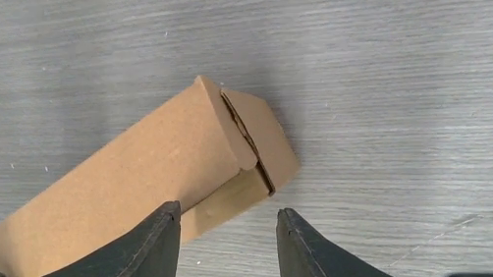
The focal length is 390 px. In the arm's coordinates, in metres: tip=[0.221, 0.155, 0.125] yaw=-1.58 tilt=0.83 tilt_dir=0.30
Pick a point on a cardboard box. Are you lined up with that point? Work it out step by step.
Cardboard box: pixel (211, 149)
Going straight down, the gripper lands at: (242, 205)
Offset right in the image: about -0.007 m
Offset up in the image: about 0.025 m
Image right, in the arm's axes = (cos(yaw), sin(yaw)) = (cos(-1.58), sin(-1.58)) = (-0.009, -1.000)
Image up, in the arm's axes = (-sin(yaw), cos(yaw)) = (1.000, -0.009)
Move = offset right * image right + offset up * image up = -0.007 * (-0.009, -1.000) + 0.025 * (1.000, -0.009) = (0.025, 0.007) m
Goal = tip + move = (0.221, 0.155) + (0.025, 0.007) = (0.246, 0.162) m
Length of the move = sqrt(0.025^2 + 0.007^2) = 0.026 m
Lined up (within 0.02 m)? 0.026 >= 0.02, so no
